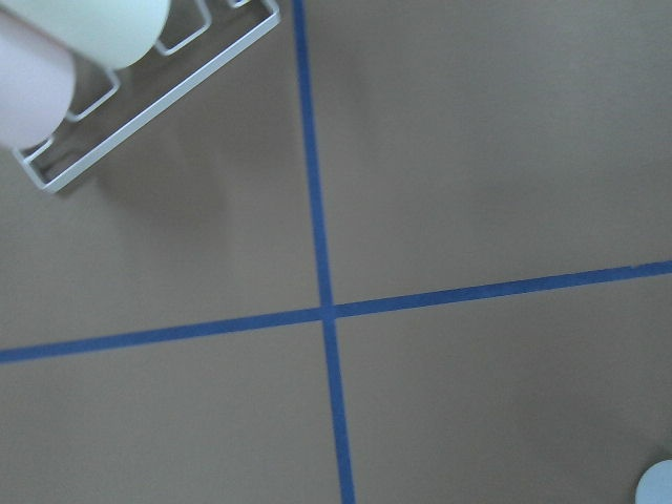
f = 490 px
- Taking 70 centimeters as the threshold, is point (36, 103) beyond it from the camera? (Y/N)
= N
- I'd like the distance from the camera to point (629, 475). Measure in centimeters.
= 35.1
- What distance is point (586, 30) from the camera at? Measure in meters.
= 0.397
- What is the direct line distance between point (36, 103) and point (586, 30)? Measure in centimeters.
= 40.8
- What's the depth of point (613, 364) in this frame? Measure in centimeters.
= 36.2
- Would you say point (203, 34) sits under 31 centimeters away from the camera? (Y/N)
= N
